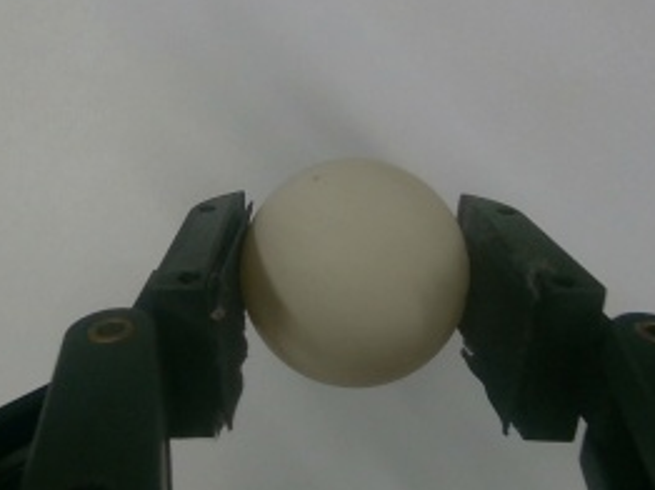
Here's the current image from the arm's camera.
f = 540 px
How wide is the cream-white ball located at x=356, y=273 from the gripper's point of view, in cm?
3.8 cm
From the camera, how far is the cream-white ball located at x=356, y=273, in cm?
8.4 cm
